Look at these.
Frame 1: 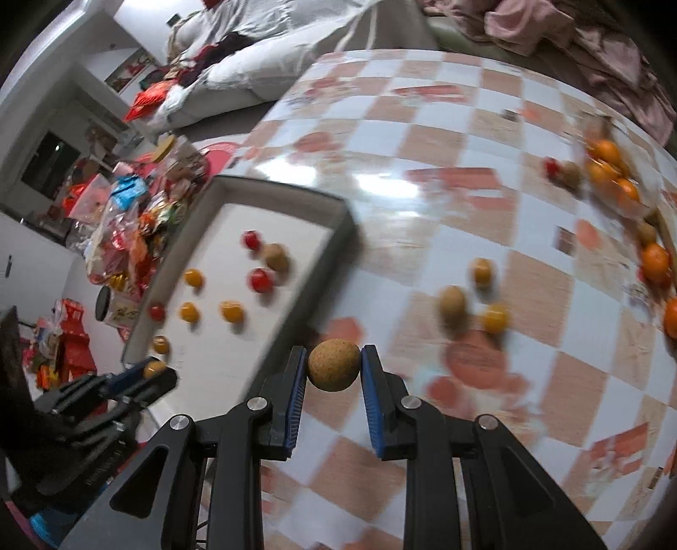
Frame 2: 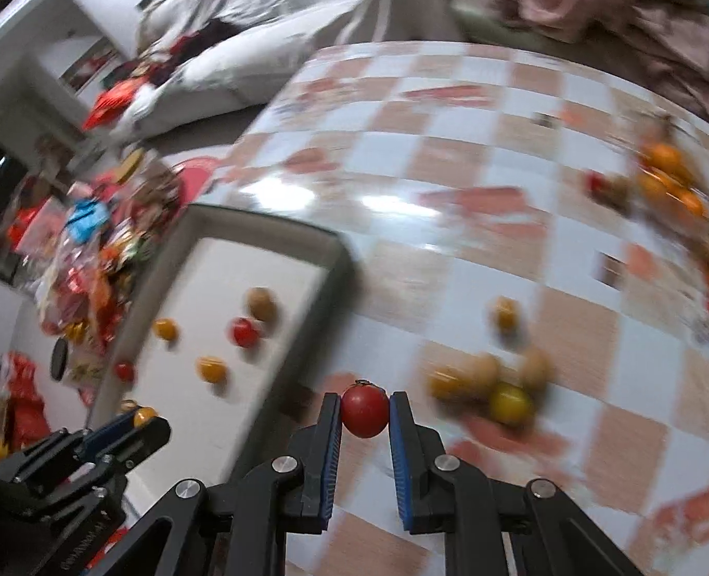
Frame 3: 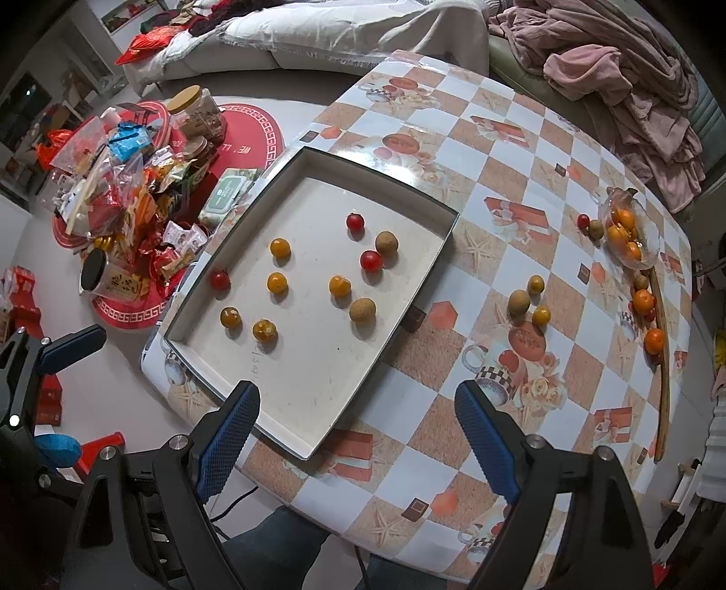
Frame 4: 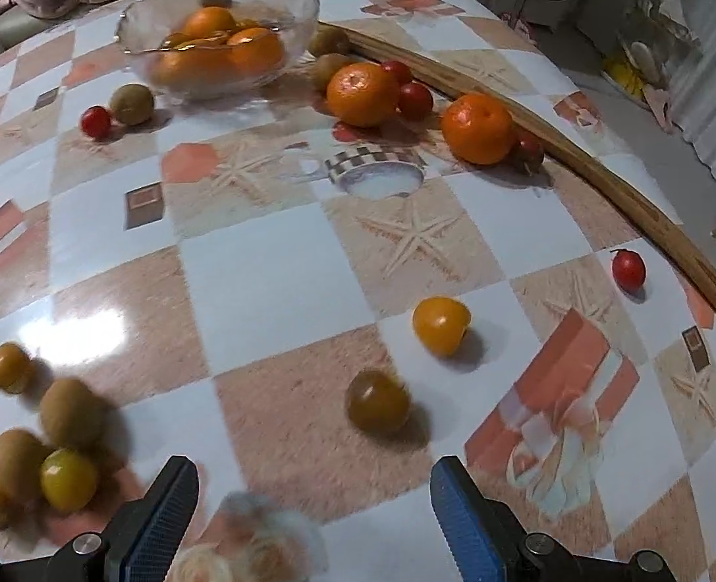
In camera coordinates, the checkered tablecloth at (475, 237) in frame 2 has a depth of 22.3 centimeters.
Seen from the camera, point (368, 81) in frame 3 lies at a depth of 37.8 centimeters.
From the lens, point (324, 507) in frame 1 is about 16.1 centimeters away.
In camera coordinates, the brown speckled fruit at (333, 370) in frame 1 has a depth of 10.5 centimeters.
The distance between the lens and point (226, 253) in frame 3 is 29.6 centimeters.
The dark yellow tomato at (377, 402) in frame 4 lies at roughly 12.6 centimeters from the camera.
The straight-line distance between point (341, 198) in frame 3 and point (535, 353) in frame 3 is 28.9 centimeters.
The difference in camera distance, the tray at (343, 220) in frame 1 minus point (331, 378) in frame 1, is 10.1 centimeters.
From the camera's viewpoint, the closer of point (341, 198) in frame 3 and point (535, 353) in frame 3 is point (535, 353) in frame 3.
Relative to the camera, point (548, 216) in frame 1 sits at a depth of 16.7 centimeters.
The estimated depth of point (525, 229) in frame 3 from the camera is 29.3 centimeters.
